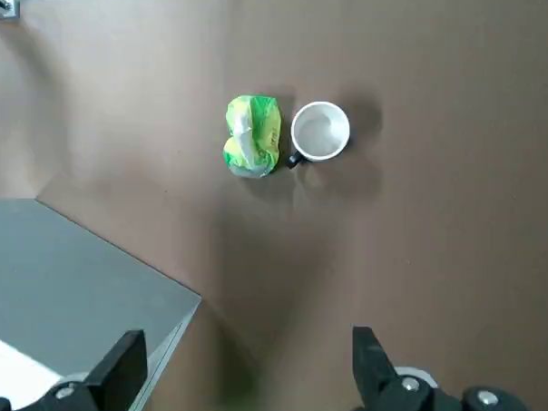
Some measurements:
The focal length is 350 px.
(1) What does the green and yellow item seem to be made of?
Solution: It seems to be made of thin, crinkled plastic.
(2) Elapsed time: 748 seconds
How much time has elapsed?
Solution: 748 seconds
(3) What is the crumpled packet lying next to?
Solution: It is lying next to a white mug.
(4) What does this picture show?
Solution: A view from above of a brown surface with a white mug and a crumpled green and yellow packet, with black gripper parts and a grey panel at the lower edge.
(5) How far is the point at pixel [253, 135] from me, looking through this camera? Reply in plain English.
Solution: It's 61.1 cm away.
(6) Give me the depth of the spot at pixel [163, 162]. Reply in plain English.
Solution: The depth is 68.1 cm.
